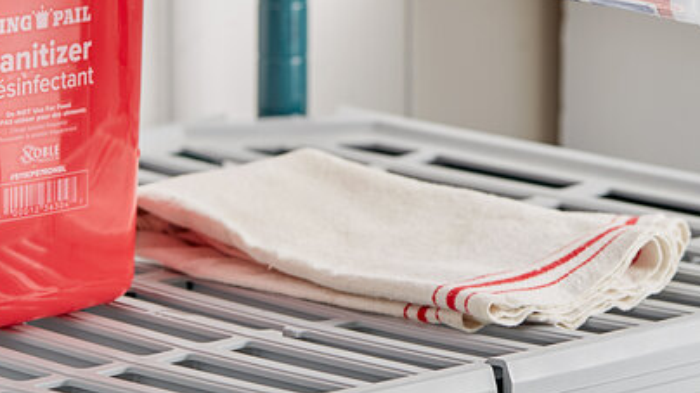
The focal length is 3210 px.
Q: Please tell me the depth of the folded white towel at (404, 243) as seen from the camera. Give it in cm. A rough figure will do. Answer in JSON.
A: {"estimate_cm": 141}
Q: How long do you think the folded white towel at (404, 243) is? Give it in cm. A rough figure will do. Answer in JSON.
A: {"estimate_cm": 23}
